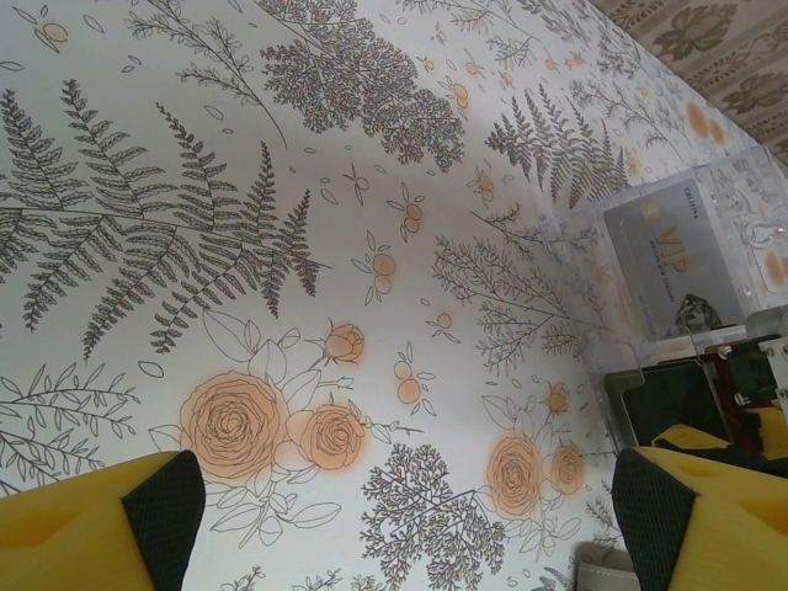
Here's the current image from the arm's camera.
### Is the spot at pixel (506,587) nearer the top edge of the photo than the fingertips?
No.

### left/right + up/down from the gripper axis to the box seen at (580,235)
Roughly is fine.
Move the gripper 0.12 metres to the right and 0.03 metres down.

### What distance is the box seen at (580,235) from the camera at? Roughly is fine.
Depth: 0.33 metres.

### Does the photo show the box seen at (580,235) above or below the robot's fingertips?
In the photo, the box seen at (580,235) is above the robot's fingertips.

